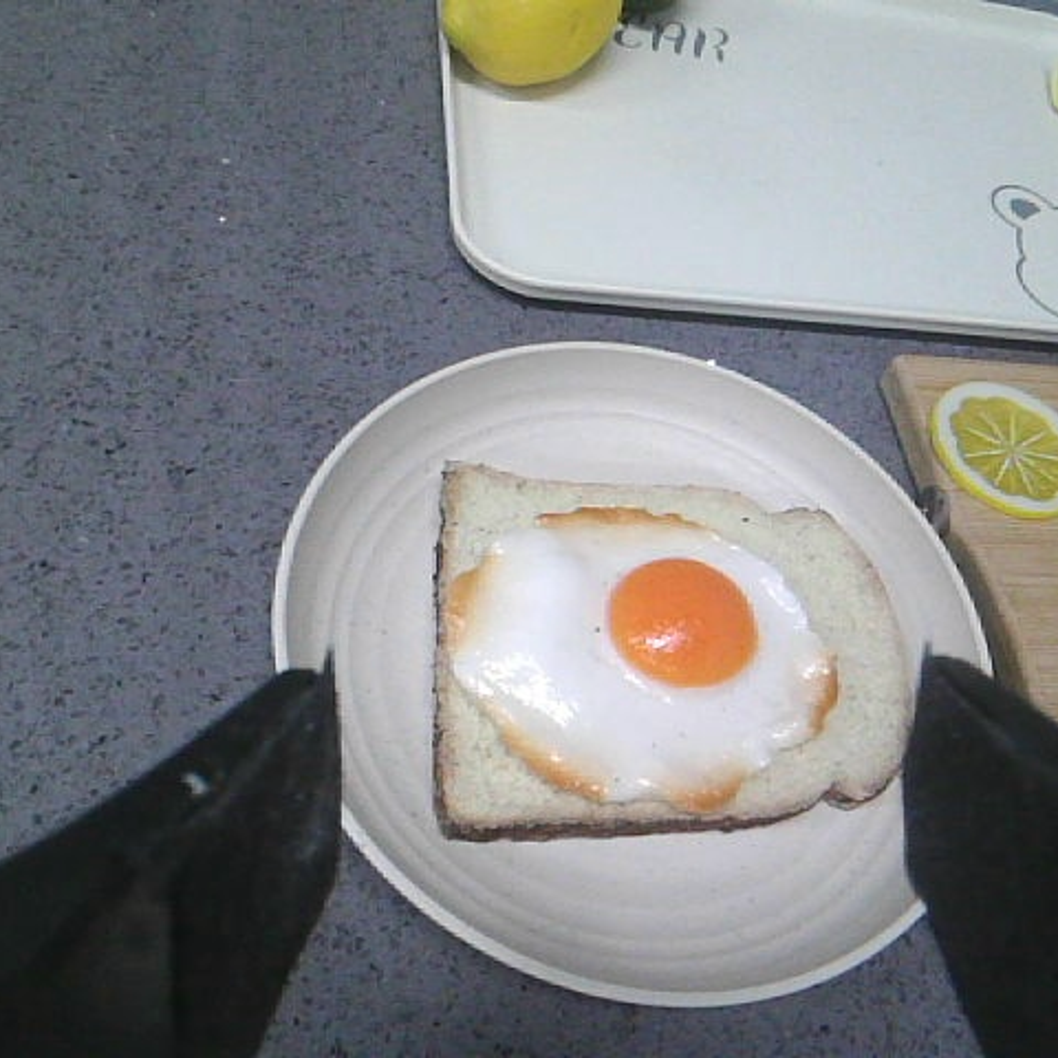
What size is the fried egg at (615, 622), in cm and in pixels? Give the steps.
True size ~ 8.9 cm
Endpoints: (538, 522), (739, 784)
Size in pixels = sqrt((739 - 538)**2 + (784 - 522)**2) = 330 px
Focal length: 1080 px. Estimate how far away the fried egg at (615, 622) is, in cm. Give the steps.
Distance = focal length * true size / size in pixels = 1080 * 8.9 / 330 = 29.1 cm
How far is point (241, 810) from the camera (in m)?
0.084
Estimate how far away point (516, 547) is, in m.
0.297
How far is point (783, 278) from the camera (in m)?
0.438
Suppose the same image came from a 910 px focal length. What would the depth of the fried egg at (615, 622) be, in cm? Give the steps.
Distance = focal length * true size / size in pixels = 910 * 8.9 / 330 = 24.5 cm
